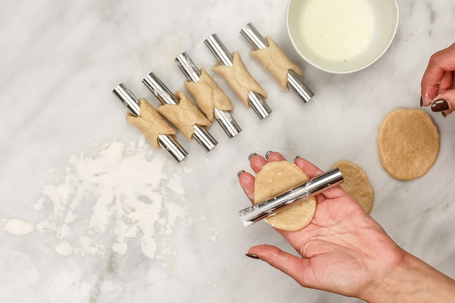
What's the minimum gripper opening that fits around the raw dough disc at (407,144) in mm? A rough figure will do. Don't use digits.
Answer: Eighty-one millimetres.
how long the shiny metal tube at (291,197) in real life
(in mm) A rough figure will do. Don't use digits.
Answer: One hundred twenty-eight millimetres.
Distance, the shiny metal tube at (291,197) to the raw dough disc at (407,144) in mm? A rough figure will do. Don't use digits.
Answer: One hundred ninety-seven millimetres.
